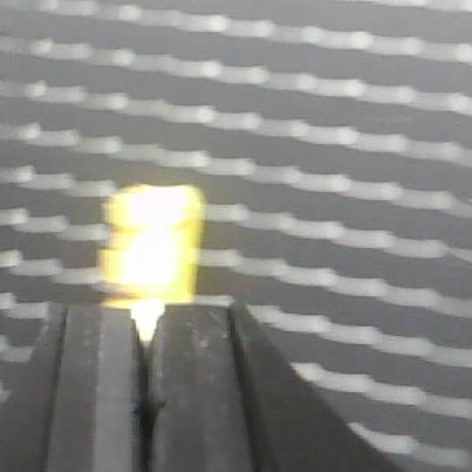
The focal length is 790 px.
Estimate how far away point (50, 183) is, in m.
0.300
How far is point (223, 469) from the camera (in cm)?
8.0
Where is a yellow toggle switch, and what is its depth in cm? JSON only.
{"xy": [154, 240], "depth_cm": 26.5}
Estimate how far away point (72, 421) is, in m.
0.085
